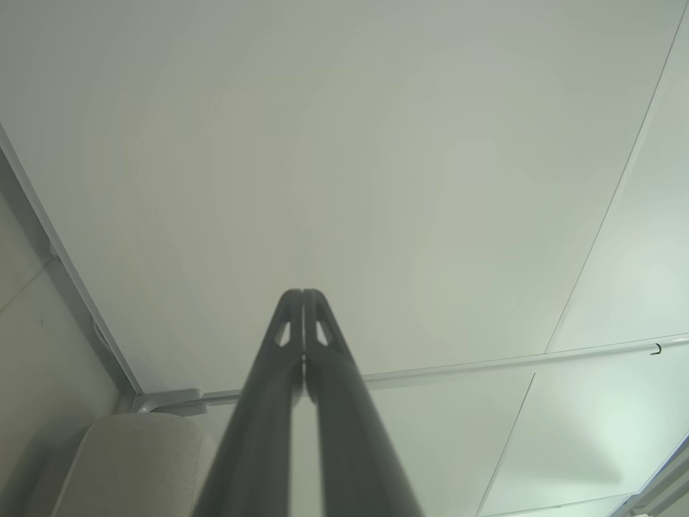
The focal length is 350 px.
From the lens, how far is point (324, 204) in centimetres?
64.1

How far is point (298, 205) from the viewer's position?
637 millimetres

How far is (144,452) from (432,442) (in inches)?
34.03

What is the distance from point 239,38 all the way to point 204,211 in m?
0.294

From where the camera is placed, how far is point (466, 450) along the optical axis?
1.170m

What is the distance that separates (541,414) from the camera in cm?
106.3

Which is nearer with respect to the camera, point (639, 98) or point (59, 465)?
point (59, 465)

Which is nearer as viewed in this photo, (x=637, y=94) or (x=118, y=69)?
(x=118, y=69)

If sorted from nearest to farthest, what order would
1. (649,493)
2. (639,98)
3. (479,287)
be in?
(639,98), (479,287), (649,493)

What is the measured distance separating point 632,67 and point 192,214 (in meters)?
0.758

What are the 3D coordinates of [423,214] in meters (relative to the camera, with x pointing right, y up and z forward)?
(0.145, 0.084, 0.676)

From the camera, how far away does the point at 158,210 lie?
1.989 ft

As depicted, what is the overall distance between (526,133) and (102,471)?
88.4 cm

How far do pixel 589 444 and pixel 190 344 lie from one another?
130.7cm

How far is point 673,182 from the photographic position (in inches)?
26.77

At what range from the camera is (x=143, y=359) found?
2.742 ft

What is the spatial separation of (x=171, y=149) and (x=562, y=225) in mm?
739

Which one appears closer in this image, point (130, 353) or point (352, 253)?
point (352, 253)

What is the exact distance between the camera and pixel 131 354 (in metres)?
0.821

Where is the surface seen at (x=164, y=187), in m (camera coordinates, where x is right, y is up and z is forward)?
(-0.318, 0.127, 0.581)

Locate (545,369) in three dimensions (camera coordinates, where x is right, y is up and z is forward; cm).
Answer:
(50.7, -28.1, 93.9)

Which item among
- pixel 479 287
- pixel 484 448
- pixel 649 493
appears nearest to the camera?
pixel 479 287

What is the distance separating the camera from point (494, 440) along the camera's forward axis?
1.150m
